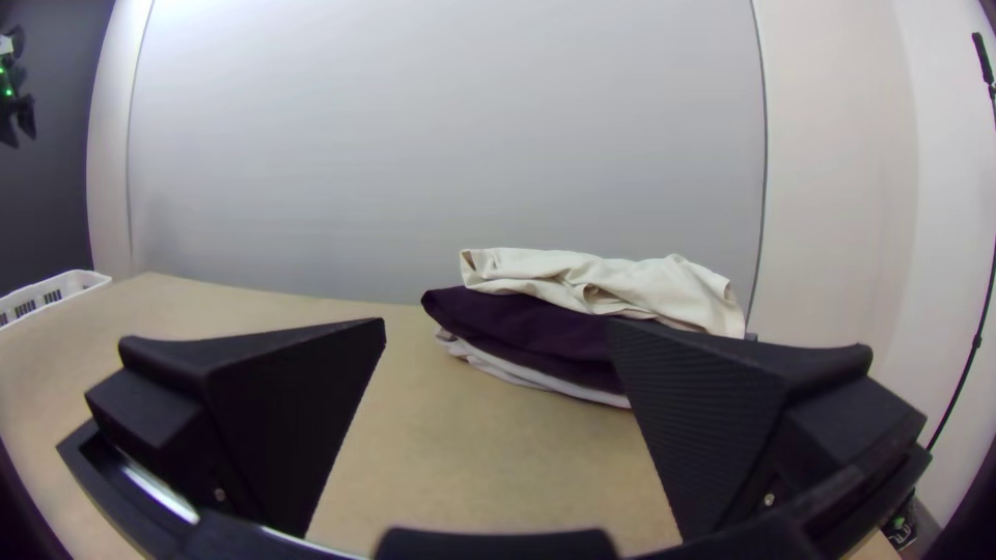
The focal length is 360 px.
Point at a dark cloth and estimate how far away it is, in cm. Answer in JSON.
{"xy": [527, 331], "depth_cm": 34.4}
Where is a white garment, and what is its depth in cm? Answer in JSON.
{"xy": [669, 290], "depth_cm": 30.0}
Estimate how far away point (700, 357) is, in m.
0.061
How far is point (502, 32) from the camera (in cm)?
61.1
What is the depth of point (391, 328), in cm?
48.4
